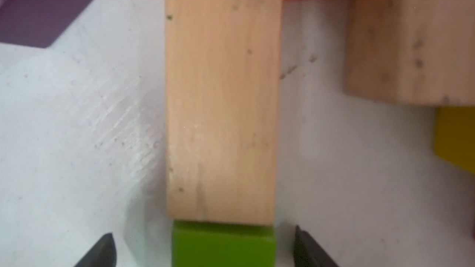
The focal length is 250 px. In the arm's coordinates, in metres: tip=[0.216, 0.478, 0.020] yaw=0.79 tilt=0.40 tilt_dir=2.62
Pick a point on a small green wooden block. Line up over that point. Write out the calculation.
Small green wooden block: at (222, 255)
Where the gripper would land: (210, 247)
Gap right in the image ≈ 0.006 m
Gap up in the image ≈ 0.013 m (measured parallel to the ground, though from here the point appears below the landing spot)
Image right, in the arm's axes = (cos(yaw), sin(yaw)) = (cos(0.79), sin(0.79)) = (0.704, 0.710)
Image up, in the arm's axes = (-sin(yaw), cos(yaw)) = (-0.710, 0.704)
Move = gap right × image right + gap up × image up = 0.006 × (0.704, 0.710) + 0.013 × (-0.710, 0.704) = (-0.005, 0.013) m
Goal = tip + move = (0.216, 0.478) + (-0.005, 0.013) = (0.211, 0.491) m
Length of the move = √((-0.005)² + 0.013²) = 0.014 m
Lined up to begin with (within 0.02 m)? 0.014 < 0.02, so yes
